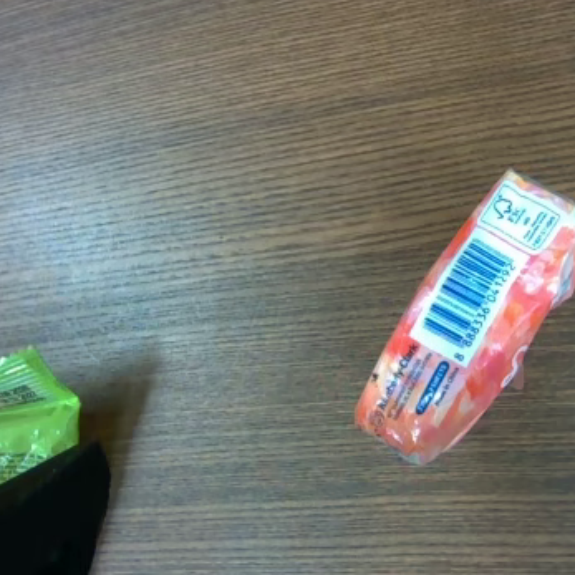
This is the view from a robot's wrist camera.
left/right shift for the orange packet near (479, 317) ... Right by 2.7 cm.
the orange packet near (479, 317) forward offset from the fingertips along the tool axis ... 4.0 cm.
